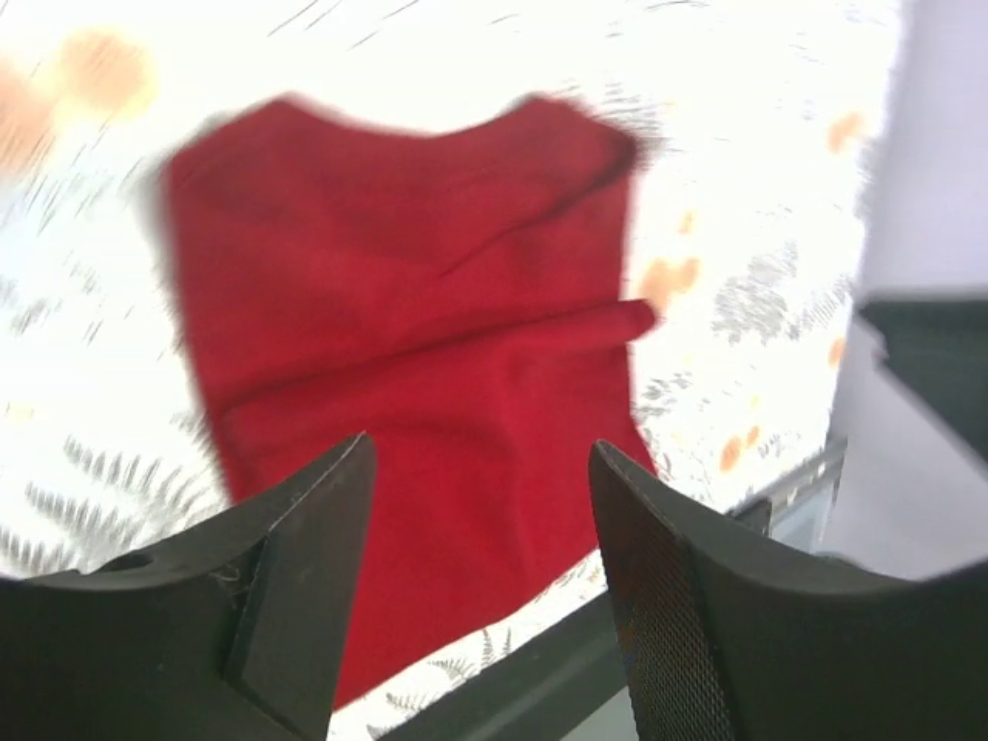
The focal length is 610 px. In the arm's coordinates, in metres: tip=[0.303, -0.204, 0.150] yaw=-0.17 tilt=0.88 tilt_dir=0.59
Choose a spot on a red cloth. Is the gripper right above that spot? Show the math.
Red cloth: pixel (406, 289)
Where the gripper would land: (259, 340)
Error right in the picture ~ 0.073 m
Error up in the picture ~ 0.014 m
Picture right, in the arm's axes = (cos(yaw), sin(yaw)) = (cos(-0.17), sin(-0.17)) = (0.986, -0.169)
Picture up, in the arm's axes = (-sin(yaw), cos(yaw)) = (0.169, 0.986)
Move = error right * picture right + error up * picture up = 0.073 * (0.986, -0.169) + 0.014 * (0.169, 0.986) = (0.074, 0.001) m
Target = tip + move = (0.303, -0.204) + (0.074, 0.001) = (0.377, -0.203) m
Distance to move = sqrt(0.074**2 + 0.001**2) = 0.074 m
Lined up (within 0.02 m)? 0.074 >= 0.02, so no
